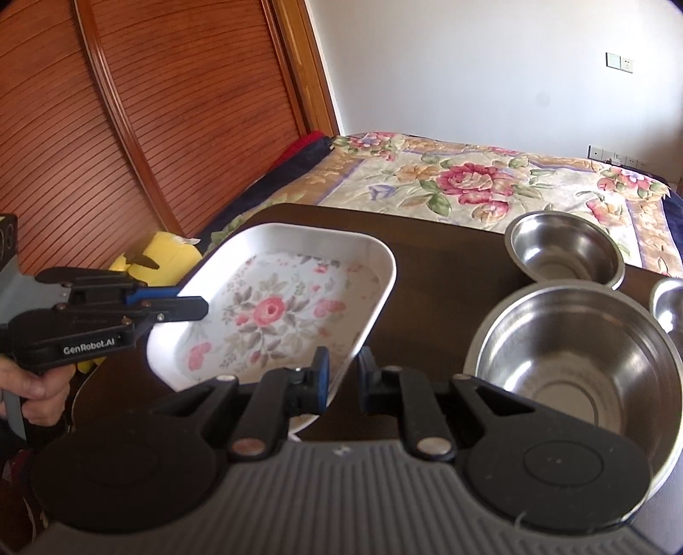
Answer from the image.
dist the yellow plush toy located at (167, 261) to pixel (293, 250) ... 558 mm
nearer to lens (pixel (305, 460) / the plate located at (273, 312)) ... Pixel (305, 460)
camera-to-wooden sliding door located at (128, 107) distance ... 599 mm
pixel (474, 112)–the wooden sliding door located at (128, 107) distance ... 1750 mm
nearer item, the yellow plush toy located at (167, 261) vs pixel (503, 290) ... Pixel (503, 290)
